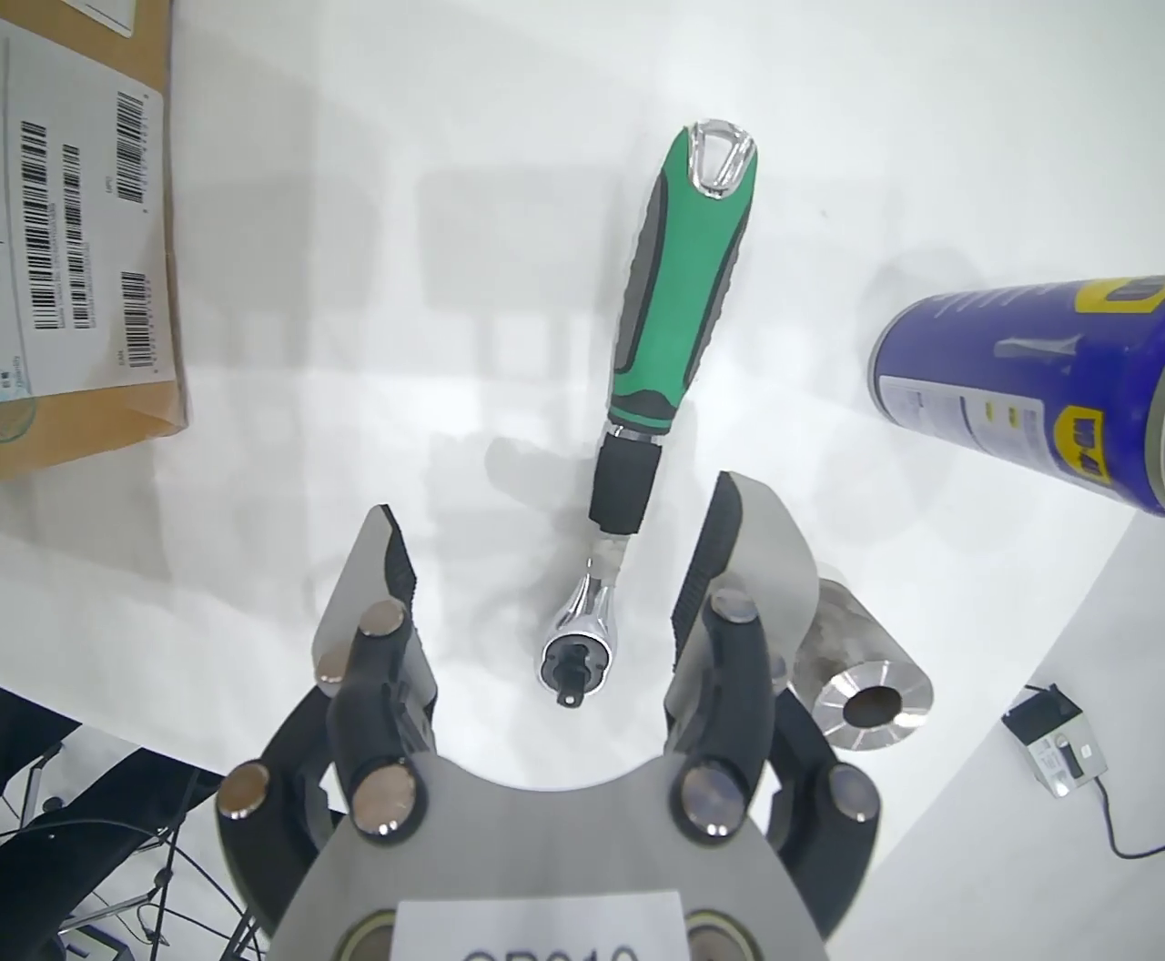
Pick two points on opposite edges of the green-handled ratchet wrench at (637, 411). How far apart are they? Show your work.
True span: about 19.6 cm
Opposite edges: (554, 690), (725, 121)
Span in pixels = sqrt((725 - 554)^2 + (690 - 121)^2) = 594 px
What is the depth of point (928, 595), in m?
0.173
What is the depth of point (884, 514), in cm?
16.4
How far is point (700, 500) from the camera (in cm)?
17.0
